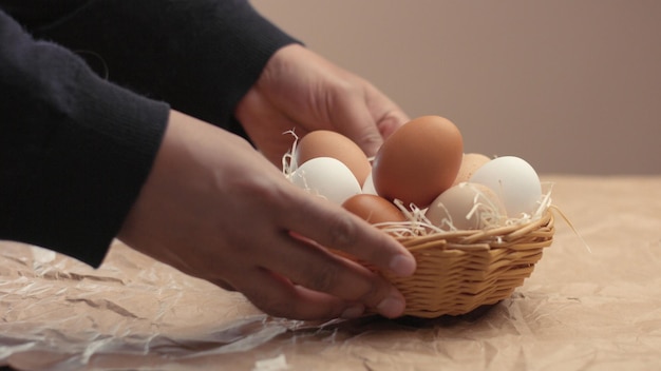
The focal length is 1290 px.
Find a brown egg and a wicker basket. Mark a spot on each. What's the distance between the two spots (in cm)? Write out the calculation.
Brown egg: at (418, 160), depth ≈ 72.1 cm
Wicker basket: at (470, 267), depth ≈ 68.8 cm
Offset in the image plane ≈ 6.3 cm
Depth offset = 72.1 − 68.8 = 3.3 cm
Straight-line distance = √(offset in the image plane² + depth offset²) = √(6.3² + 3.3²) = 7.1 cm
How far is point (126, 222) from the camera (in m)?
0.66
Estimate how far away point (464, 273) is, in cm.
69.1
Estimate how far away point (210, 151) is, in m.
0.65
